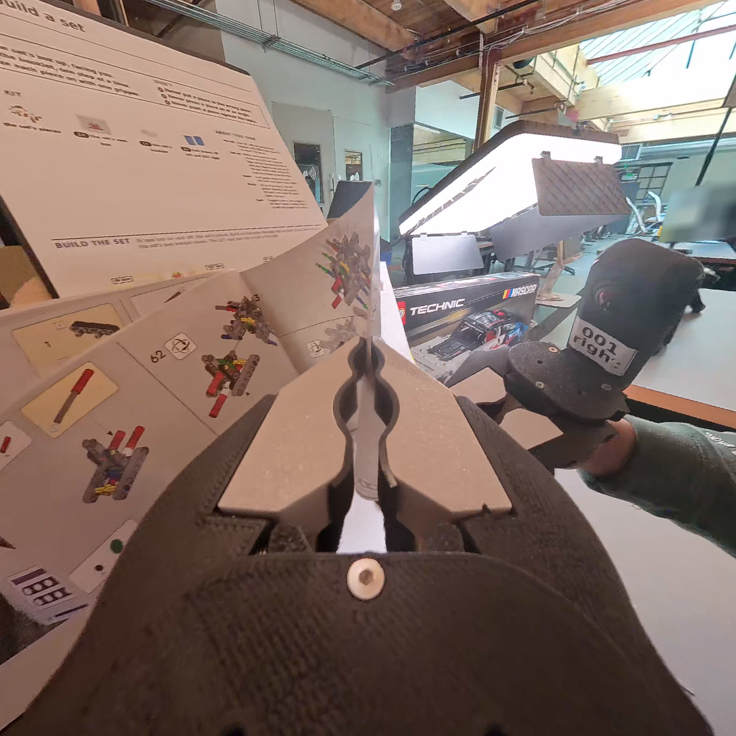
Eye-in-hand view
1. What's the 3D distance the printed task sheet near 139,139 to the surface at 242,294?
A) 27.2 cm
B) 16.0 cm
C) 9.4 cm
B)
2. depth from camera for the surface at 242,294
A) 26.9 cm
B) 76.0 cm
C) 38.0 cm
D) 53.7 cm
A)
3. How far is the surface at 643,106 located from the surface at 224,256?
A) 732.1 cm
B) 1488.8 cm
A)
